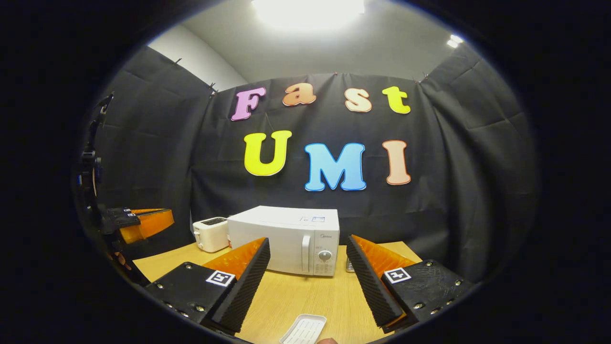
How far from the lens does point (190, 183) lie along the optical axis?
3.157ft

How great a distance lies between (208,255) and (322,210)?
24.49 inches

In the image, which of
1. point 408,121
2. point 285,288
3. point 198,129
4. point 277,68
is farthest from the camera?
point 277,68

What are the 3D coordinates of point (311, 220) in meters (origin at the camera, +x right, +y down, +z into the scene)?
(0.016, 0.187, 0.534)

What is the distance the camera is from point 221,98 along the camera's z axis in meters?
1.07

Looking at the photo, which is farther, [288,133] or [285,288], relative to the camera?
[288,133]

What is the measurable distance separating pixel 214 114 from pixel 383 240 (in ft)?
5.32

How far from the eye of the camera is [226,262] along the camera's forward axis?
8.8 centimetres

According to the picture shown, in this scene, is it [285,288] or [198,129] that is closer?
[285,288]

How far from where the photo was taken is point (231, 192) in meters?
0.92

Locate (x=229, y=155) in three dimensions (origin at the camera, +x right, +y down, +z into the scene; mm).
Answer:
(-532, -154, 951)

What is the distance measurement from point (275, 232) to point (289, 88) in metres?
1.06

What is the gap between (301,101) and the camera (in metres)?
0.93

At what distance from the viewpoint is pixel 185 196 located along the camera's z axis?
0.93m

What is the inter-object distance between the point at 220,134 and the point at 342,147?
0.88 metres

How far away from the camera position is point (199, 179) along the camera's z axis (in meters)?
0.98

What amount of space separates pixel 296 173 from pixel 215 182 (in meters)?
0.59

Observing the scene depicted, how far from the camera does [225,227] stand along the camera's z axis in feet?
2.13

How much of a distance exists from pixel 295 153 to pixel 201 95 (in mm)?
1170

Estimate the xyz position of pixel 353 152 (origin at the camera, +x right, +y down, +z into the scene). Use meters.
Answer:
(0.268, -0.147, 0.841)

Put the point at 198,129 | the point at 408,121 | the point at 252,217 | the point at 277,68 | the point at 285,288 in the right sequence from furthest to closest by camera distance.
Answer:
1. the point at 277,68
2. the point at 198,129
3. the point at 408,121
4. the point at 252,217
5. the point at 285,288

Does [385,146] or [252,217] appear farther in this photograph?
[385,146]

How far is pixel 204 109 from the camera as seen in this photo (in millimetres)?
1077
